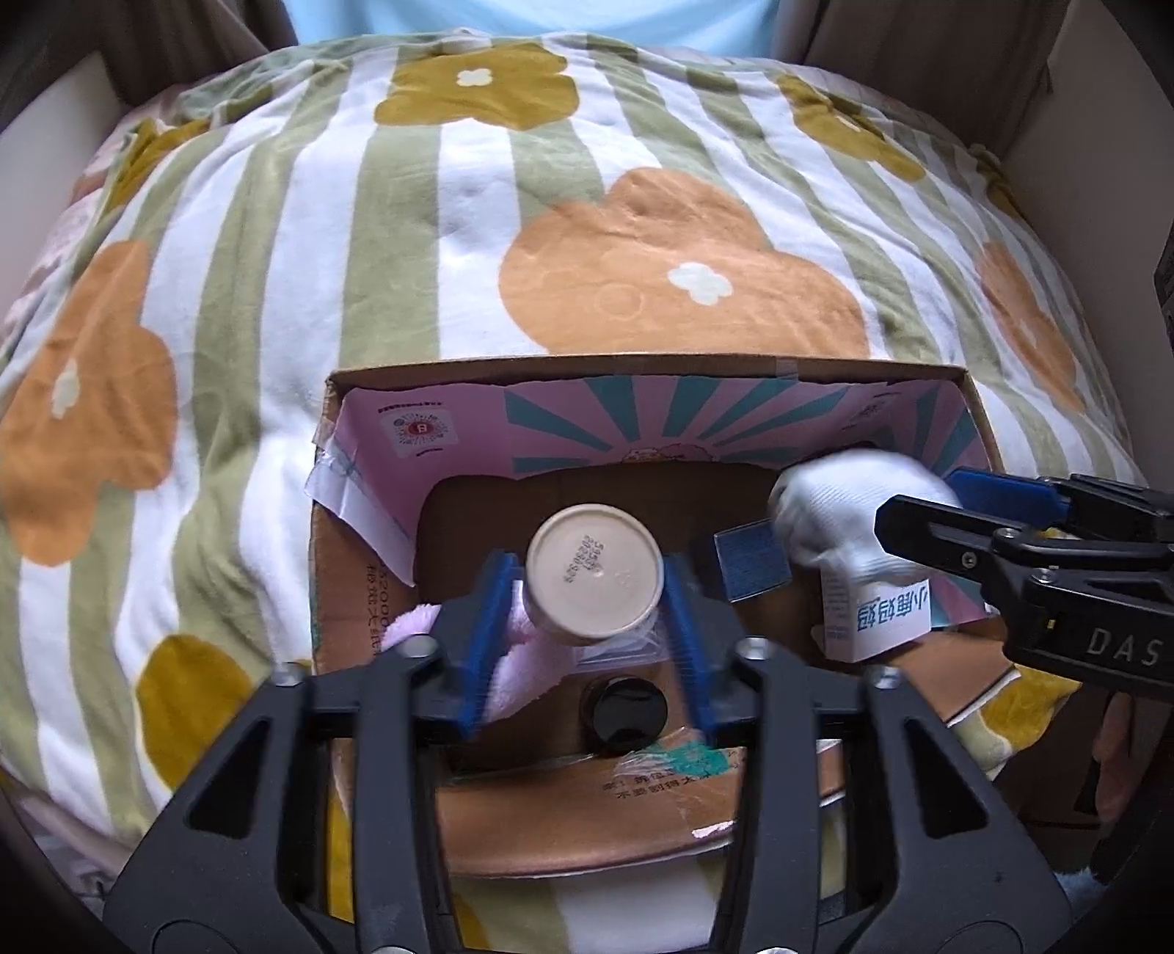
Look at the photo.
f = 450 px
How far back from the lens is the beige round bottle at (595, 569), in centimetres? About 10.3 centimetres from the camera.
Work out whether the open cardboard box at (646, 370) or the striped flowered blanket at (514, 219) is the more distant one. The striped flowered blanket is further.
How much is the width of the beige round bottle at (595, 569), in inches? Something like 1.3 inches.
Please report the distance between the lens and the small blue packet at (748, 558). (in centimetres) Maybe 20.4 centimetres.
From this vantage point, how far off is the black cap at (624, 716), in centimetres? Maybe 17.9 centimetres.
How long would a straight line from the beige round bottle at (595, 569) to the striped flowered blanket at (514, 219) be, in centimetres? It's about 31.3 centimetres.
